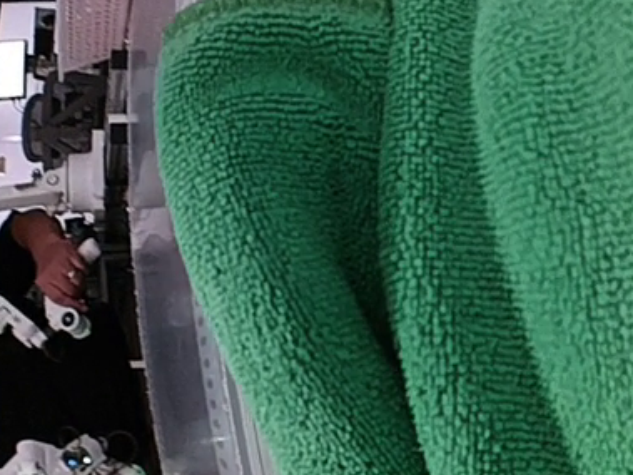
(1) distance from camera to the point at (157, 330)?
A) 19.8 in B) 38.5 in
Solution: A
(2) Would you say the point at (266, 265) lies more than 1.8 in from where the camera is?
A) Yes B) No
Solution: A
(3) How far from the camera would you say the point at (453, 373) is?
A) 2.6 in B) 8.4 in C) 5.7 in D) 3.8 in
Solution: A
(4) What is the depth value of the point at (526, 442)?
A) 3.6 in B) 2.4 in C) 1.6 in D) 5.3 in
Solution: B
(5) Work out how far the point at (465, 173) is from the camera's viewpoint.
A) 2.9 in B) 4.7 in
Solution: A
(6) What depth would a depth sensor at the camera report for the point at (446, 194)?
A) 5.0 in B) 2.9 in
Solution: B
